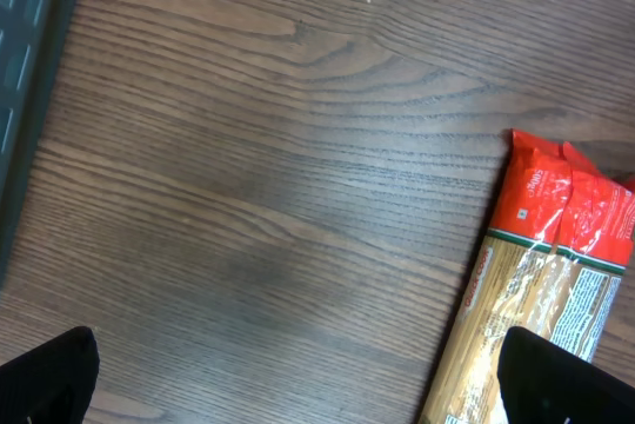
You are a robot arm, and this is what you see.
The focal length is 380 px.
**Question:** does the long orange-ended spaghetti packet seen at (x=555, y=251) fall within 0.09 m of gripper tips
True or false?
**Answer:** False.

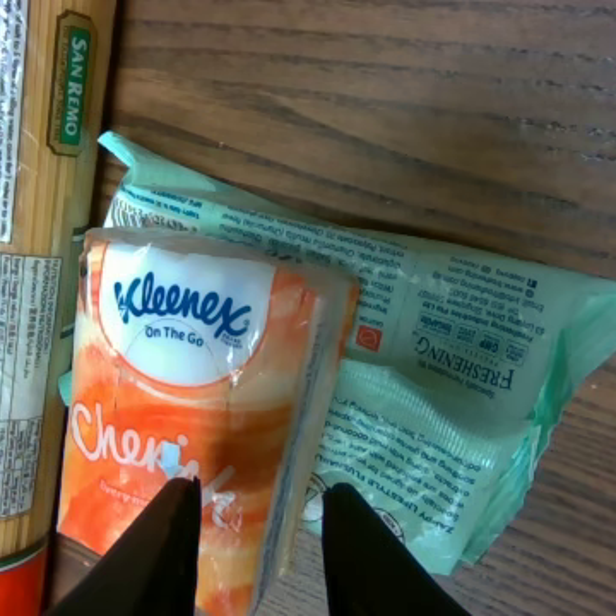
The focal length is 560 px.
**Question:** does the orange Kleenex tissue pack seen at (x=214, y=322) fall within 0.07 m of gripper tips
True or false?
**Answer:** True.

